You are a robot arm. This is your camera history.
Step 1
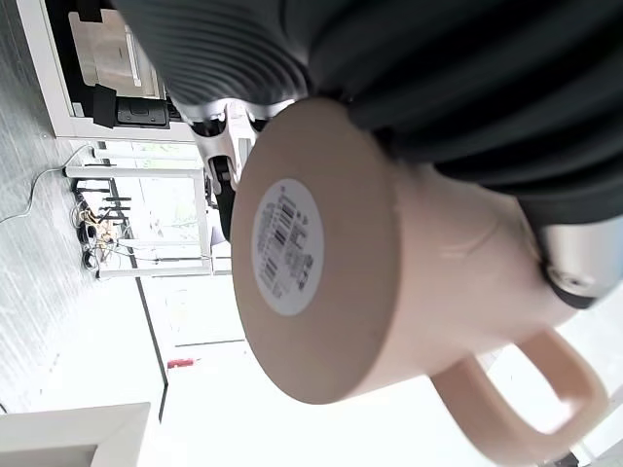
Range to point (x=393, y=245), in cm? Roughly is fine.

6 centimeters

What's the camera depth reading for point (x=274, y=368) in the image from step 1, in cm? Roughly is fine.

10 centimeters

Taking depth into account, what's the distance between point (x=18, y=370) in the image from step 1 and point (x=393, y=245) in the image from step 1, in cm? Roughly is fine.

171 centimeters

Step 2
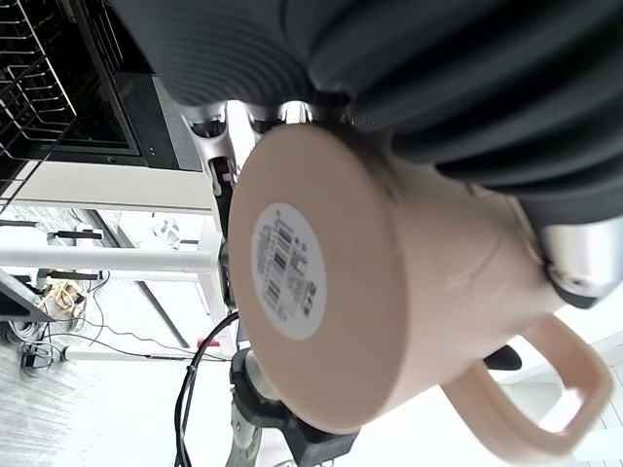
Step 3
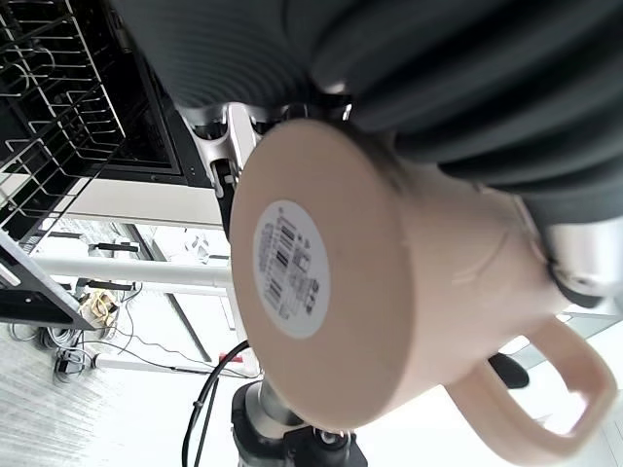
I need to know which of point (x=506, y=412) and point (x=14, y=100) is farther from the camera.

Point (x=14, y=100)

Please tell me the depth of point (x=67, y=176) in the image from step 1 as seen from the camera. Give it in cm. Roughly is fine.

157 centimeters

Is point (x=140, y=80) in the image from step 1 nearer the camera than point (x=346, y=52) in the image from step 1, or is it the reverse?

Point (x=346, y=52) in the image from step 1

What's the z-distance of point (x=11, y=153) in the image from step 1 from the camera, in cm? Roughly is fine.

118 centimeters

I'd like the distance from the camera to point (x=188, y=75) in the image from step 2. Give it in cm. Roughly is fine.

8 centimeters

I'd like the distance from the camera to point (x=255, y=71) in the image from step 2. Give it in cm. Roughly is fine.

7 centimeters

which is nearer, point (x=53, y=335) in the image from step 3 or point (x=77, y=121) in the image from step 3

Point (x=77, y=121) in the image from step 3

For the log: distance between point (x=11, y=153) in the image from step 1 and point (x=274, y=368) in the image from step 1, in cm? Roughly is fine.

166 centimeters

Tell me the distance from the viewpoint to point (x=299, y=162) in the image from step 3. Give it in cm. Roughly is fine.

8 centimeters

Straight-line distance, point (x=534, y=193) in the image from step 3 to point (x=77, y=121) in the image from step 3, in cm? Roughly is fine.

66 centimeters

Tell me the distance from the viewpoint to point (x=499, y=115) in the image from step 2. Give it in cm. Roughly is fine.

5 centimeters

